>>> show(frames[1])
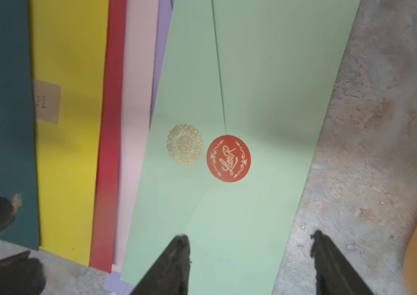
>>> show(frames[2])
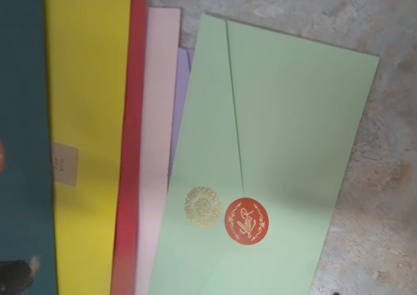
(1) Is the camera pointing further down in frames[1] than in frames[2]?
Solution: Yes
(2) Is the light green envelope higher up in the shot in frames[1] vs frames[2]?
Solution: Yes
